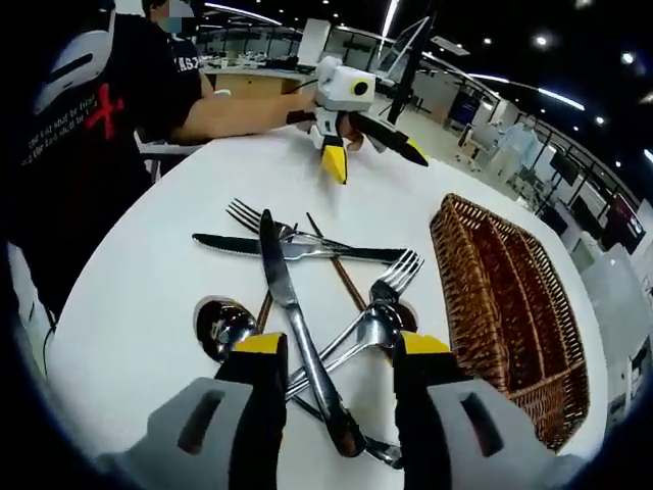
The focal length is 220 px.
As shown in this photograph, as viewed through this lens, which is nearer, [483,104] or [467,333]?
[467,333]

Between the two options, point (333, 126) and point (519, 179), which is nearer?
point (333, 126)

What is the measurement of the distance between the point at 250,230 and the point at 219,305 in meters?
0.088

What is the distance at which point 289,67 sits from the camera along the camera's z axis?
1.605m

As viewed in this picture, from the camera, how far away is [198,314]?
127mm

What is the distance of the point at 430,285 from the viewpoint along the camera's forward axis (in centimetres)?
21.3

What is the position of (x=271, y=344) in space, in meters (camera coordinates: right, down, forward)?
(-0.031, 0.050, 0.088)

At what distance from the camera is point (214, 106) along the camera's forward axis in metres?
0.298

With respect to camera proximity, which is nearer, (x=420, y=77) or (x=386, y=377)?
(x=386, y=377)

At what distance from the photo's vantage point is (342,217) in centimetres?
25.4

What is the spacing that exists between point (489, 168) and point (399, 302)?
4.744 meters

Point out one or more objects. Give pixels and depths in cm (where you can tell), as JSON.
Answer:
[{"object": "wicker tray", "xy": [515, 306], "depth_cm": 17.0}, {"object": "spoon", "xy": [222, 325], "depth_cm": 12.7}, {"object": "knife", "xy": [298, 329], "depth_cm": 14.3}, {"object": "white table", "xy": [143, 306]}, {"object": "fork", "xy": [393, 278], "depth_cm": 20.3}]

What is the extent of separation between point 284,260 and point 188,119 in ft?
1.194

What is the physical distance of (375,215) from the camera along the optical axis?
27.5 cm

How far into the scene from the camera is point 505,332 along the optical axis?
170mm

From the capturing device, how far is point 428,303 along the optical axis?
198mm

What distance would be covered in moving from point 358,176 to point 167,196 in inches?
10.98

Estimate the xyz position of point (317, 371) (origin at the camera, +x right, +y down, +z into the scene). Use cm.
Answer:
(-1.3, 8.8, 12.2)
